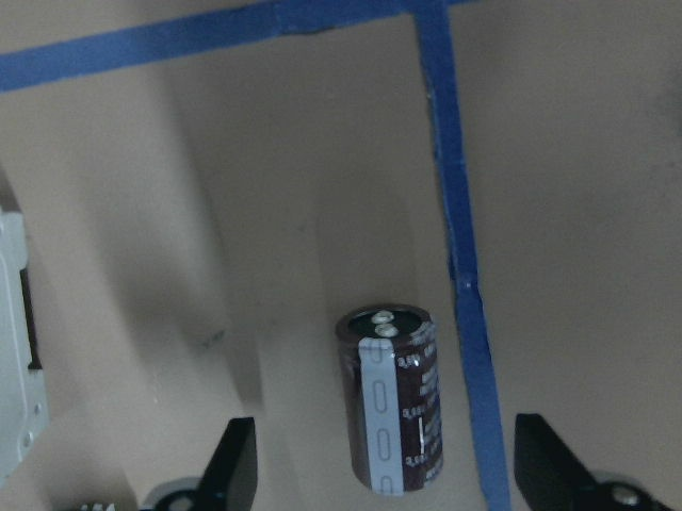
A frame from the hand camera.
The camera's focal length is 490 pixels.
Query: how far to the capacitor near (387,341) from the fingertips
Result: 41 millimetres
